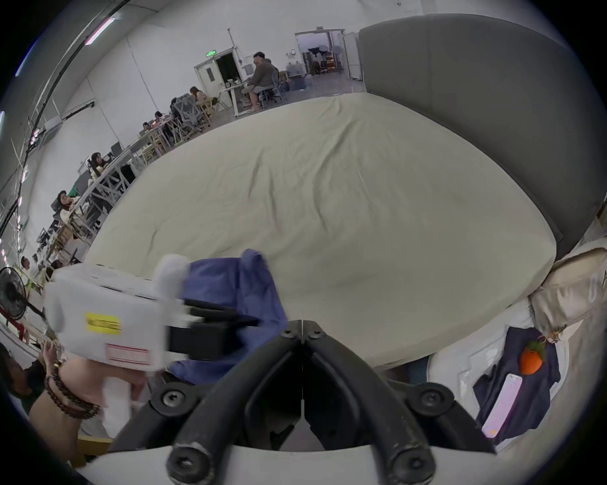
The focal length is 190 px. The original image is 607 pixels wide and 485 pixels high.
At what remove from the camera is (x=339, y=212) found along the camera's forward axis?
0.345 metres

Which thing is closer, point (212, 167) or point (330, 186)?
point (330, 186)

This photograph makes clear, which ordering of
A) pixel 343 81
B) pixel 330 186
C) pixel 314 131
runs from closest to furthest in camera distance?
pixel 330 186
pixel 314 131
pixel 343 81

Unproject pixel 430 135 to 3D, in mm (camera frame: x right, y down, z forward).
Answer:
(447, -374, 484)

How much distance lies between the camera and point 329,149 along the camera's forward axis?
1.659 ft

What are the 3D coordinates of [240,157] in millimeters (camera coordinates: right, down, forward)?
(-229, -313, 613)

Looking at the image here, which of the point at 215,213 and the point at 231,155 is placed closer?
the point at 215,213

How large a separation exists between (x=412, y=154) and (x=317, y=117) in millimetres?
516

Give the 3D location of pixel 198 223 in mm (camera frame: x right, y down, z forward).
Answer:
(-266, -48, 424)

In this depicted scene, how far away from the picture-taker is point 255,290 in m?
0.269

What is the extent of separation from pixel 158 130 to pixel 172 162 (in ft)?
14.529

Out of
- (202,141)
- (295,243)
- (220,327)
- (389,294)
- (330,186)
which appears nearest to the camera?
(220,327)

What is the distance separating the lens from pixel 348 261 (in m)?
0.281

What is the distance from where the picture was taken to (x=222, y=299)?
0.260m

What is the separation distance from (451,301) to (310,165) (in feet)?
1.441

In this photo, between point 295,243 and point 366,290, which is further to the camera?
point 295,243

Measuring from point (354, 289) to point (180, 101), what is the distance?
4922 millimetres

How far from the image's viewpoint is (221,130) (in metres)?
1.039

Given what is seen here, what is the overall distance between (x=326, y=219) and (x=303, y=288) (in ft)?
0.454

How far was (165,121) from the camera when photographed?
10.045 feet

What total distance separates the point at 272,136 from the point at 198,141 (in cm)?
74.7

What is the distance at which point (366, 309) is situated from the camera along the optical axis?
0.234 meters

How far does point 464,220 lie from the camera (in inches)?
10.74
